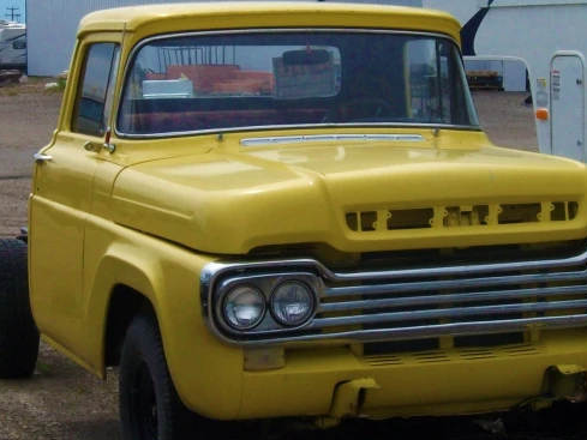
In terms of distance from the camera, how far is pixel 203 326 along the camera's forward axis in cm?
433

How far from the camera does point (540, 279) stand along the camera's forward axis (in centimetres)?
463

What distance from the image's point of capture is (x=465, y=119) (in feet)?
19.9

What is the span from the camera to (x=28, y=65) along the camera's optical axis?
167 ft

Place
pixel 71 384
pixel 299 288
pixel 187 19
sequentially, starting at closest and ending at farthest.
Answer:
pixel 299 288, pixel 187 19, pixel 71 384

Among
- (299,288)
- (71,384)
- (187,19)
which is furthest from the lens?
(71,384)

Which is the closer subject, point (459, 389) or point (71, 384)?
point (459, 389)

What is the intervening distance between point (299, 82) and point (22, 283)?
1.93 meters

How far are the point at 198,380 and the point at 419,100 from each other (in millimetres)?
2067

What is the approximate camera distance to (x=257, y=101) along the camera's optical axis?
18.5 ft

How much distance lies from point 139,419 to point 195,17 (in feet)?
5.56

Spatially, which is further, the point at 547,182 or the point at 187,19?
the point at 187,19

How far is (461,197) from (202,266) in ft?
3.03

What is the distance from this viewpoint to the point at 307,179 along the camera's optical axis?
4471 mm

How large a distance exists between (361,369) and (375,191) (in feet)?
1.95

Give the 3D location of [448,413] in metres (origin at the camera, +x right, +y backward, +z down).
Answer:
(0.54, -4.74, 0.68)

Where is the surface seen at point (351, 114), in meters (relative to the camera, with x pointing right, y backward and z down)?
(0.24, -5.74, -0.45)

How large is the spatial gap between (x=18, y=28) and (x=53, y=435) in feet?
164

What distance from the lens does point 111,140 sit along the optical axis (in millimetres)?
5561

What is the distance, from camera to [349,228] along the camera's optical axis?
4447 mm

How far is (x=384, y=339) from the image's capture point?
446cm

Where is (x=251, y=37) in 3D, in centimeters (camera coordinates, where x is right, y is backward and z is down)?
(-18, -566, -76)
